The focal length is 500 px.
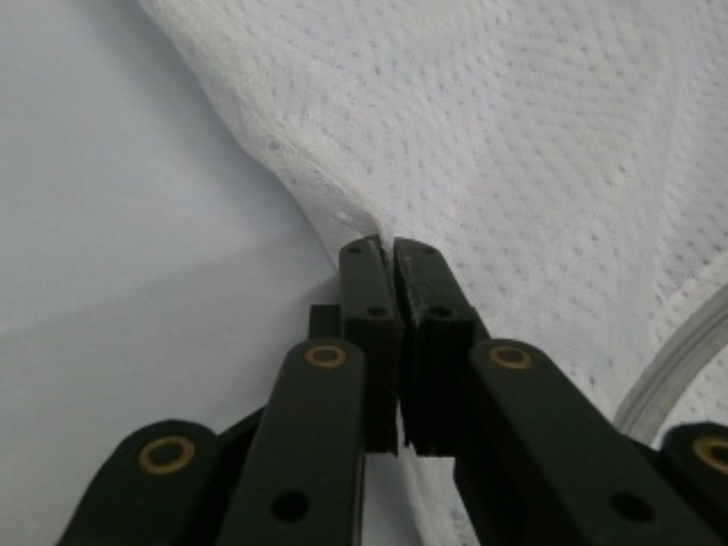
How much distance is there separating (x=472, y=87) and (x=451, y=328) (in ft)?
0.364

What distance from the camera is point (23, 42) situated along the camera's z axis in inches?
3.98

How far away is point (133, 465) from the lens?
53mm

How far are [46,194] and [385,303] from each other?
0.235ft

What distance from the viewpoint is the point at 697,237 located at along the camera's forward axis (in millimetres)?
189

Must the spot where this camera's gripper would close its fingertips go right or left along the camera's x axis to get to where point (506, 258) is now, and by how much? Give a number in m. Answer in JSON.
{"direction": "right", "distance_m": 0.037}

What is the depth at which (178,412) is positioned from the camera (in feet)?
0.314

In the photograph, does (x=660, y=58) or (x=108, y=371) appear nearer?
(x=108, y=371)

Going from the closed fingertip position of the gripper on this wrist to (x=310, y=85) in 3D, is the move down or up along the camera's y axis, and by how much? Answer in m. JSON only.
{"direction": "up", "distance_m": 0.049}

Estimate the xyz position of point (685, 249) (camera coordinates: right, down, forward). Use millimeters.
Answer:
(117, -9, 186)

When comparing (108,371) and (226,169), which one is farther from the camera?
(226,169)

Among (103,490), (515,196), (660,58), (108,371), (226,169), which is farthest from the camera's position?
(660,58)

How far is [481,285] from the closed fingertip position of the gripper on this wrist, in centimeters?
3.6

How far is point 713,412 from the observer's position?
16.8 centimetres

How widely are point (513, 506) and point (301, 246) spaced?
0.219 ft

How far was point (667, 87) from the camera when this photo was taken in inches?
7.97

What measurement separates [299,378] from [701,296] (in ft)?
0.561

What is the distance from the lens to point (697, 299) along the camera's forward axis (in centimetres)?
17.9

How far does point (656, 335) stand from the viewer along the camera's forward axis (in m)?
0.167

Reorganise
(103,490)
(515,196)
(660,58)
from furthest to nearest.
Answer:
(660,58) > (515,196) > (103,490)

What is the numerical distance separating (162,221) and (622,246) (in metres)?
0.143

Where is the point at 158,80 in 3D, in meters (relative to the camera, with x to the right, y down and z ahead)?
(-0.048, -0.045, 0.112)

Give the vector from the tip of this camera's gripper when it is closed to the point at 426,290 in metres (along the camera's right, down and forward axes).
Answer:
(0.007, 0.001, -0.023)

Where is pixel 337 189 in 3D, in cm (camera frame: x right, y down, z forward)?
(-0.6, -1.9, 11.1)

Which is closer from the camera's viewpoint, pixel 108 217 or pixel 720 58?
pixel 108 217

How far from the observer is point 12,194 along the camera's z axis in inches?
3.66
